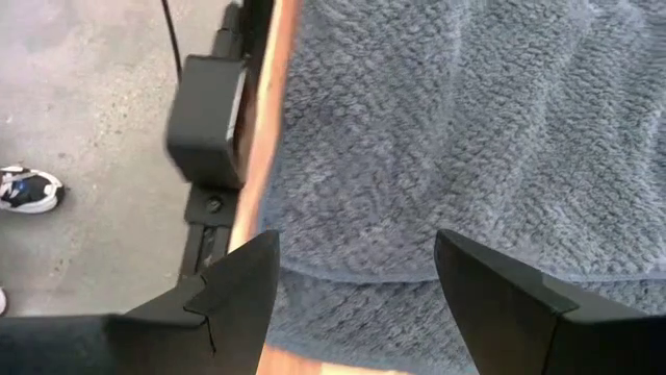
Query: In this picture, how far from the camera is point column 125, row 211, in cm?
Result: The camera is 89 centimetres from point column 125, row 211.
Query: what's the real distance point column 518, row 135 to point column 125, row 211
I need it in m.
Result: Roughly 0.96 metres.
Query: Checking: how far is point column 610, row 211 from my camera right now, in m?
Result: 0.20 metres or so.
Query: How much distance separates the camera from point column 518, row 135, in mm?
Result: I'd say 204 millimetres.
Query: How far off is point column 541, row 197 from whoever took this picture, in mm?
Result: 195 millimetres, roughly.
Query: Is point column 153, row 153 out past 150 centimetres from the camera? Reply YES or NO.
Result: NO
